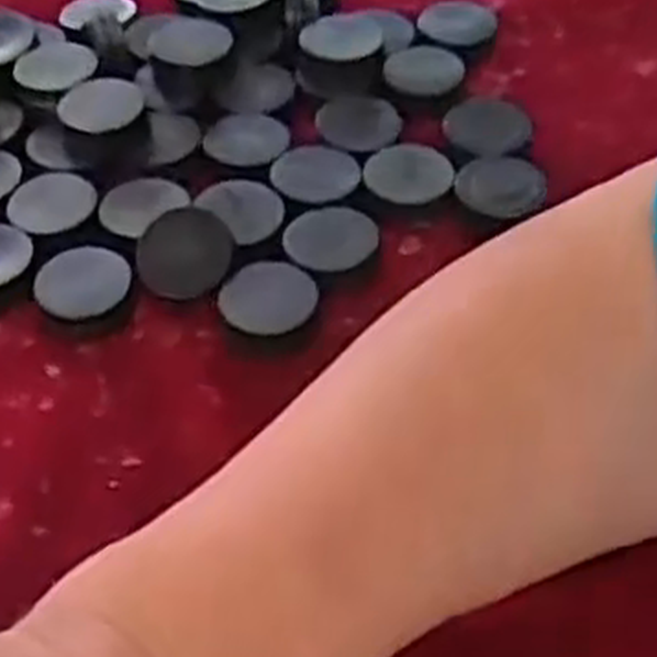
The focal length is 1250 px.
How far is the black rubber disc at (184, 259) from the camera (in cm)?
42.1
